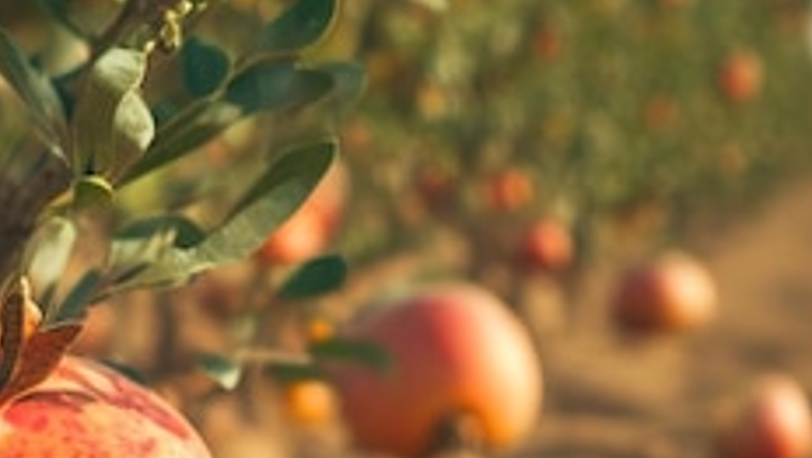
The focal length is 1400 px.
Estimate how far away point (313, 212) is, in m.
3.971
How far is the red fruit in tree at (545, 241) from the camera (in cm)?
694.5
